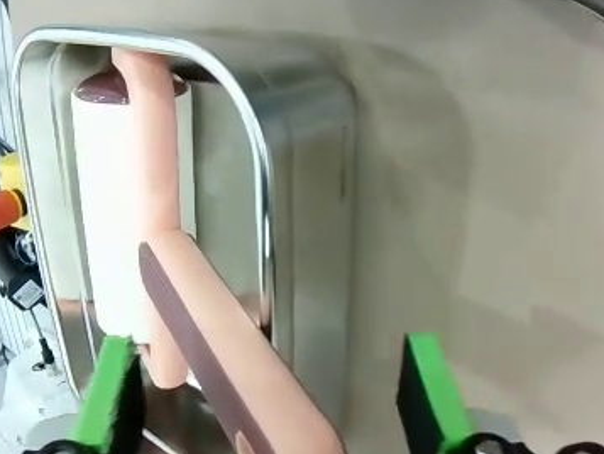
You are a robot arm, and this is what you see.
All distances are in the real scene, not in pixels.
Prompt: How far is the spot at pixel (356, 97) located from the spot at pixel (39, 405)? A rough figure will do. Reply in plain English.
Response: Straight-line distance, the spot at pixel (356, 97) to the spot at pixel (39, 405): 60 cm.

Prompt: How far is the spot at pixel (105, 409) located from the spot at pixel (562, 197)? A rough figure will do. Reply in plain English.
Response: Straight-line distance, the spot at pixel (105, 409) to the spot at pixel (562, 197): 12 cm.

Prompt: How far is the spot at pixel (48, 114) located from the spot at pixel (420, 314)? A rough figure will do. Reply in plain English.
Response: Straight-line distance, the spot at pixel (48, 114) to the spot at pixel (420, 314): 15 cm.

